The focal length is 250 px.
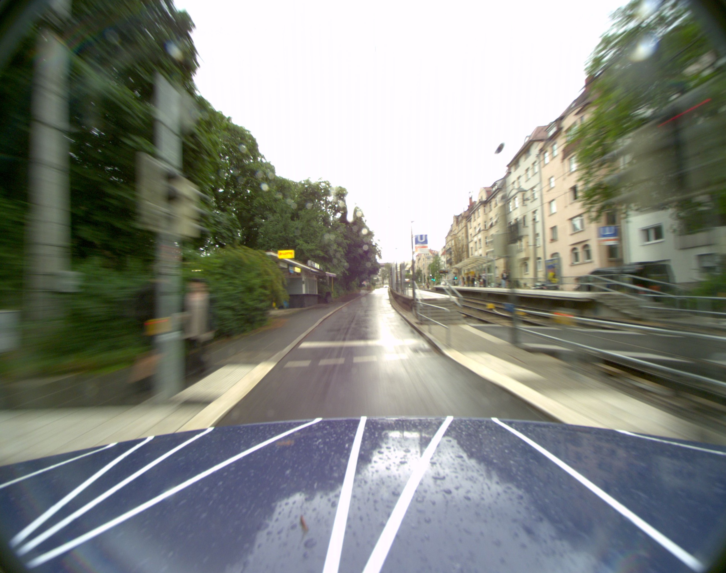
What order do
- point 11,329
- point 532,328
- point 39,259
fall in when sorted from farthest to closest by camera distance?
point 532,328 → point 39,259 → point 11,329

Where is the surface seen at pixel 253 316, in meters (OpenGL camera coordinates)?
(-3.80, -0.92, -8.78)

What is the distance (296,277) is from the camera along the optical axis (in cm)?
1895

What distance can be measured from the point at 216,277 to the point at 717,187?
1961cm

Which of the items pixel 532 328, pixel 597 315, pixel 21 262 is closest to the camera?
pixel 21 262

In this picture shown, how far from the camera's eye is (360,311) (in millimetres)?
16943

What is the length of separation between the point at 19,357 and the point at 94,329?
6.18ft

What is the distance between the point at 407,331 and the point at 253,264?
614 centimetres

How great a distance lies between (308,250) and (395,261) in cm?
1013

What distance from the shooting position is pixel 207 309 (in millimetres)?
4456

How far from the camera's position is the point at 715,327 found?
28.2 feet

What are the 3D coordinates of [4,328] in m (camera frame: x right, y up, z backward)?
(-7.13, -0.77, -5.06)

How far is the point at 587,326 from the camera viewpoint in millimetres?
10740

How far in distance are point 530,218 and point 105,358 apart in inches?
1748

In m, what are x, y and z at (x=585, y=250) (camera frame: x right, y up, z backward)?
(23.20, 4.09, -26.71)

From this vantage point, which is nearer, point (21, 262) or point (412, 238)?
point (21, 262)

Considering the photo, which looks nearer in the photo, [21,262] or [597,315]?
[21,262]

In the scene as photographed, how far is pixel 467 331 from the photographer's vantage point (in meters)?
9.54

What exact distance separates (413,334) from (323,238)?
1530 centimetres

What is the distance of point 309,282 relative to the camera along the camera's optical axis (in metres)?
20.0

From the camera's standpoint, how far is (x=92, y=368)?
4573 mm

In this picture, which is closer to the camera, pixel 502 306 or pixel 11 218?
pixel 11 218

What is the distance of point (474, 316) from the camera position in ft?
49.3
